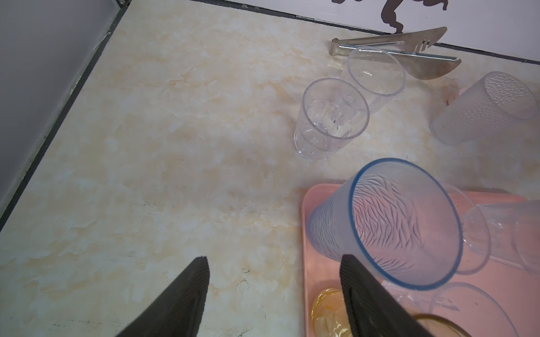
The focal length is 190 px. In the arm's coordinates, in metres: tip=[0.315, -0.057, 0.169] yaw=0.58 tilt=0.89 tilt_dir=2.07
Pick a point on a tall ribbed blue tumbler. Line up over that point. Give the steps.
Tall ribbed blue tumbler: pixel (380, 222)
Spot straight below the gripper: (259, 258)
Offset right in the picture ≈ 0.128 m
Offset up in the picture ≈ 0.033 m
Picture right, in the arm's axes = (cos(yaw), sin(yaw)) = (cos(0.58), sin(0.58)) = (0.836, 0.548)
Picture up, in the arm's axes = (-sin(yaw), cos(yaw)) = (-0.548, 0.836)
Move = offset right · picture right + offset up · picture up = 0.128 · (0.836, 0.548) + 0.033 · (-0.548, 0.836) = (0.089, 0.098) m
Target = tip + move = (0.315, -0.057) + (0.089, 0.098) = (0.404, 0.041) m
Length of the move = √(0.089² + 0.098²) = 0.132 m
Lined up before the move (within 0.02 m)? 0.132 ≥ 0.02, so no
